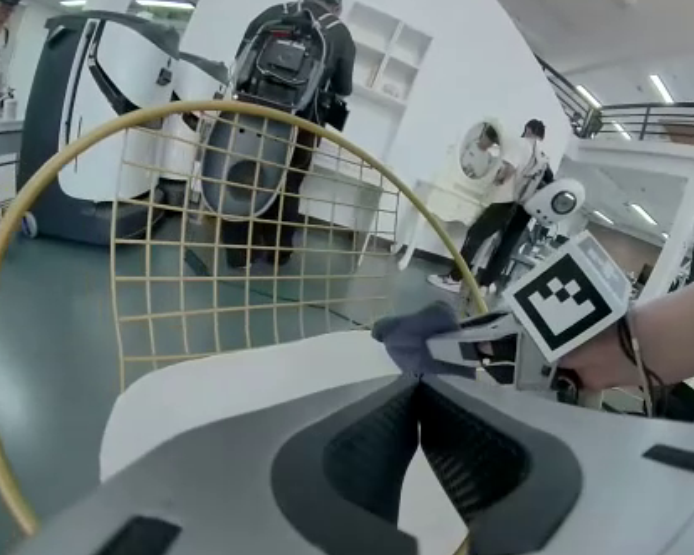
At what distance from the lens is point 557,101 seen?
5.406 feet

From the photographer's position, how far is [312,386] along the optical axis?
322 millimetres

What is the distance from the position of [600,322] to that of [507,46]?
9.151ft

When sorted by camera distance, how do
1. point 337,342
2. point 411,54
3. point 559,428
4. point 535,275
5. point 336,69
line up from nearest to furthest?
point 559,428
point 535,275
point 337,342
point 336,69
point 411,54

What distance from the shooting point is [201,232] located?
5.226 ft

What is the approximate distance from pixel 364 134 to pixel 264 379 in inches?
79.14

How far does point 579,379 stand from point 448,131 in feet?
7.27

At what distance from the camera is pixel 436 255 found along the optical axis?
2.33 metres

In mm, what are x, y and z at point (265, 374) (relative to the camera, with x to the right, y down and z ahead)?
(-105, 122, 322)

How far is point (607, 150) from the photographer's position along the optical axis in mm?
2358

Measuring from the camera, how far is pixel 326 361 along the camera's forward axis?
0.36m

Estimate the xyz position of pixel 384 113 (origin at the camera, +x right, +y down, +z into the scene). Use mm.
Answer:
(248, -1316, 1774)

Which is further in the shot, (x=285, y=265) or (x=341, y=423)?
(x=285, y=265)

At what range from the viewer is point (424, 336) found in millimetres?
275

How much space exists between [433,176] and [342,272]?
116.8cm

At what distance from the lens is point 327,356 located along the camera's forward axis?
369mm

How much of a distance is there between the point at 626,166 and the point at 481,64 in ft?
10.05

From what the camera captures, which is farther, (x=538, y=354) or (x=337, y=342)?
(x=337, y=342)

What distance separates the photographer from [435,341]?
25.6 cm

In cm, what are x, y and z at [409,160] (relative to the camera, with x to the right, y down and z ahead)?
(48.9, -97.2, 190.6)

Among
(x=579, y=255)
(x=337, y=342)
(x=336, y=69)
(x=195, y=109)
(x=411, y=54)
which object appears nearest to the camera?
(x=579, y=255)

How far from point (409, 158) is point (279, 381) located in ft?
6.63

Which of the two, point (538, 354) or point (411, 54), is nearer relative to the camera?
point (538, 354)
